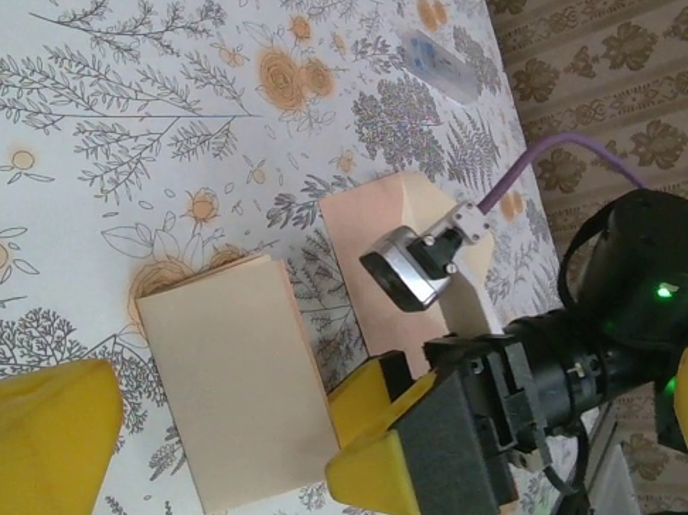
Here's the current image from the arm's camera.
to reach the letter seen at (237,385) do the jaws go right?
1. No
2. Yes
1
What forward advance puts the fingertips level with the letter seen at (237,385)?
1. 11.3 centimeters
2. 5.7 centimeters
1
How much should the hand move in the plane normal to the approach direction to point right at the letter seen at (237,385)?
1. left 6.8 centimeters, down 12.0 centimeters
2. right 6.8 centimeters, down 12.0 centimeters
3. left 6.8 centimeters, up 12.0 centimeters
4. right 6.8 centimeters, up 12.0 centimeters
1
